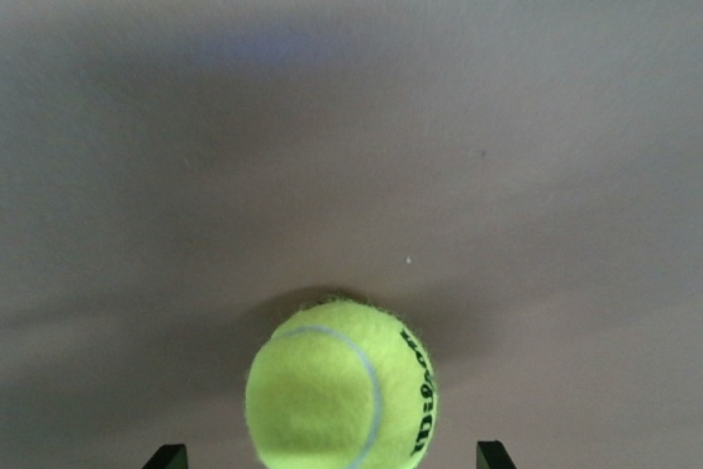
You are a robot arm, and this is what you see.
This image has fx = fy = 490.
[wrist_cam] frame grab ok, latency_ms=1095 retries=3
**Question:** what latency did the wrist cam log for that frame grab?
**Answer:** 1095 ms

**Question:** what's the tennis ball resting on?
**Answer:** A plain greyish surface.

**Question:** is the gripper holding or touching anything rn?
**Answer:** No, nothing between the fingertips looks gripped.

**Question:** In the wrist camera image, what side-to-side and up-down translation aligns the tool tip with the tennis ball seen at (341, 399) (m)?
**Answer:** Right by 0.003 metres and up by 0.022 metres.

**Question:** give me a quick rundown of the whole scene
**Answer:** A yellow-green Wilson tennis ball sits on a plain greyish surface, partly cut off by the bottom of the frame. Two dark gripper fingertips show at the bottom edge, one on either side of the ball. The rest of the surface is mostly bare, with soft shadows and a couple of tiny specks.

